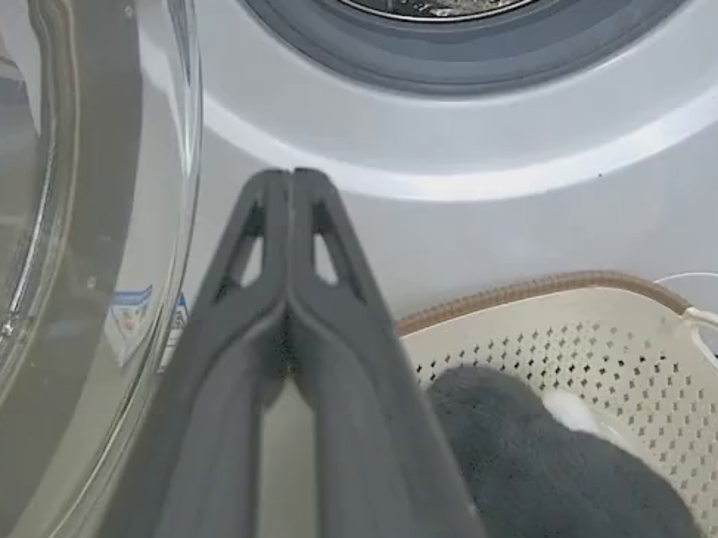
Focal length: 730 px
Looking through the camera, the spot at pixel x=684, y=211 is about 22 in away.
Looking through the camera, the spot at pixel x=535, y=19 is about 19 in away.
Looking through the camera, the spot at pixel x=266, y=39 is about 18 in away.
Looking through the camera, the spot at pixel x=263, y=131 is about 20 in away.
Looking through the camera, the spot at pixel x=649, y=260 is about 24 in away.
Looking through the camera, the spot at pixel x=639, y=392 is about 25 in away.
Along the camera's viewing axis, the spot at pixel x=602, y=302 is 24 in out.
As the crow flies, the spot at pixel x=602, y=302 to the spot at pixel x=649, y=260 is 2 in.
